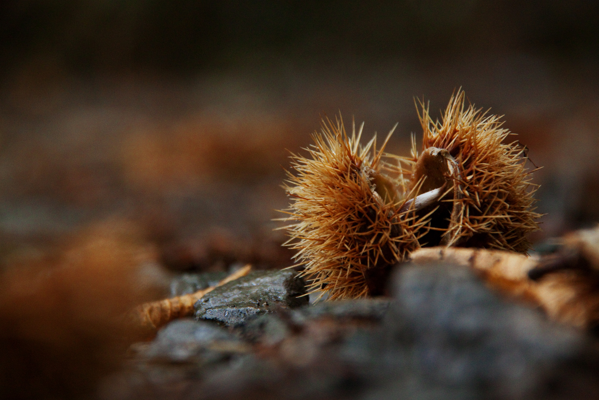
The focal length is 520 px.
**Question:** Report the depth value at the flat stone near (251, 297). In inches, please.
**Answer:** 5.8 in.

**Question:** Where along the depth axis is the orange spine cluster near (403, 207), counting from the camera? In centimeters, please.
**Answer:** 13.4 cm.

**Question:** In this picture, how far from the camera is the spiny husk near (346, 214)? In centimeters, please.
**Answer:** 12.7 cm.

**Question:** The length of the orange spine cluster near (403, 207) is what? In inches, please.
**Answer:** 2.5 in.

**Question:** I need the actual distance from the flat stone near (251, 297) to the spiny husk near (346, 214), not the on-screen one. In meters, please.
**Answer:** 0.040 m.

